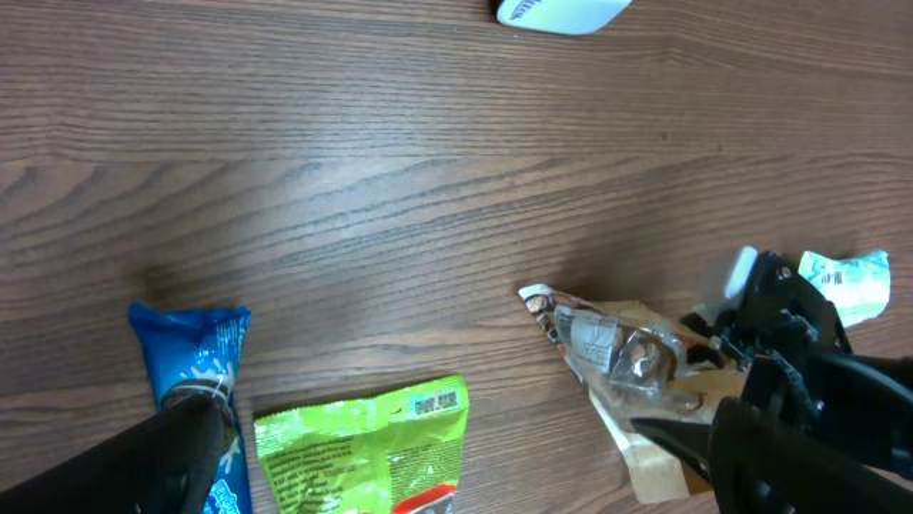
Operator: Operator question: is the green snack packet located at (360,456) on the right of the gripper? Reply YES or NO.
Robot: NO
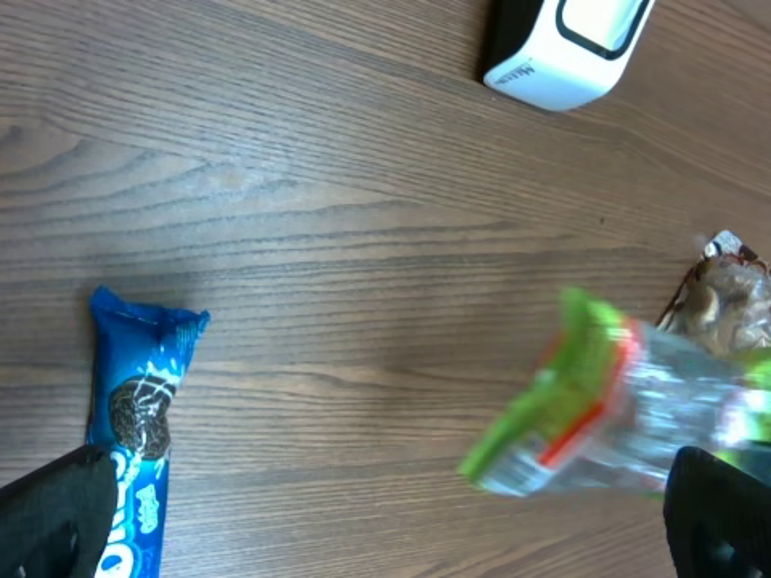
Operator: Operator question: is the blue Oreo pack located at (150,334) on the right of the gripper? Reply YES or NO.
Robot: NO
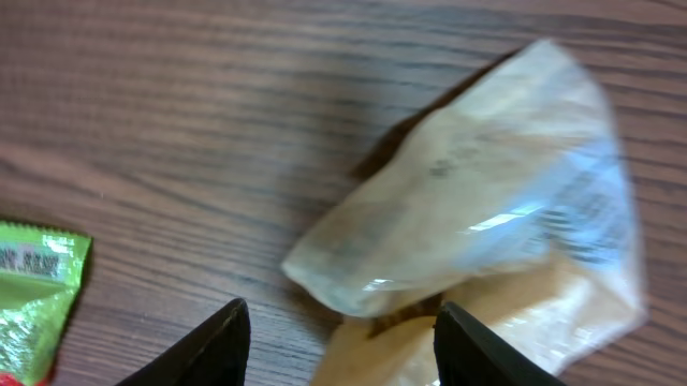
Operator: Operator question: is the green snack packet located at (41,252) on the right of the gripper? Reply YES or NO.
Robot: NO
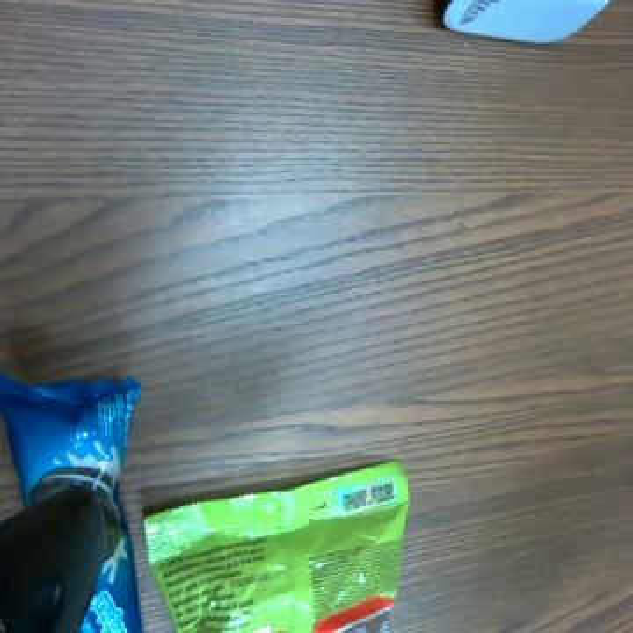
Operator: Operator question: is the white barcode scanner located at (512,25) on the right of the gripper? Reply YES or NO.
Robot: YES
